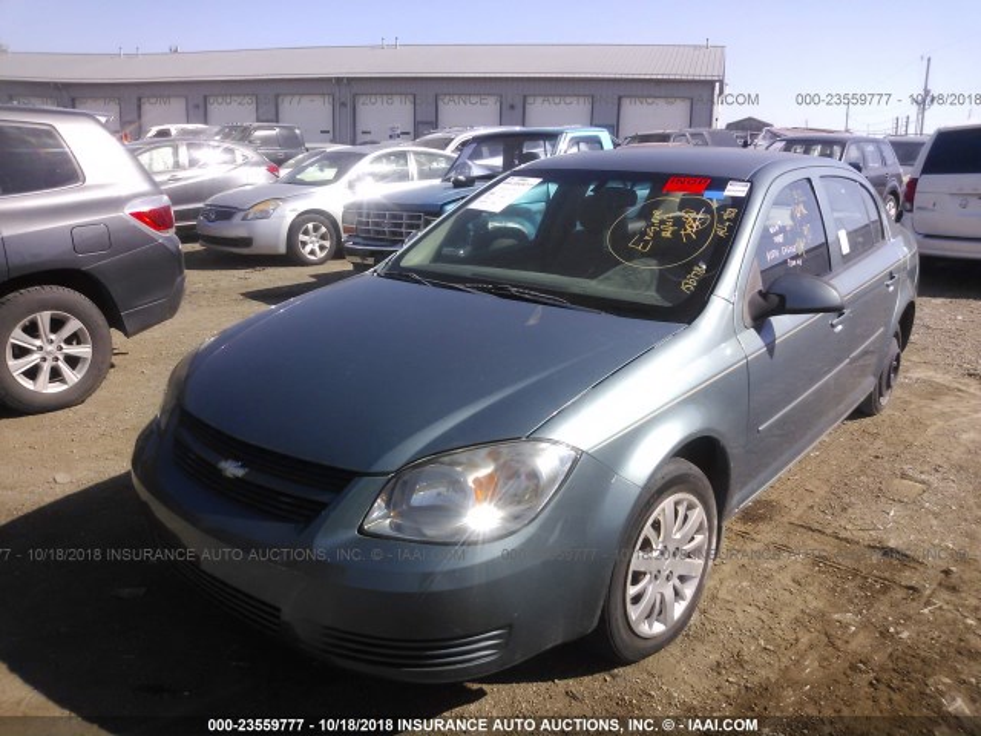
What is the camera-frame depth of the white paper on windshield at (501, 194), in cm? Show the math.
Edge pixels: (469, 205), (540, 181)
Real span across the view ≈ 37.6 cm
Apparent span = sqrt((540 - 469)^2 + (205 - 181)^2) = 75 px
Focal length ≈ 860 px
Depth = focal length * real span / apparent span = 860 * 37.6 / 75 = 431.1 cm
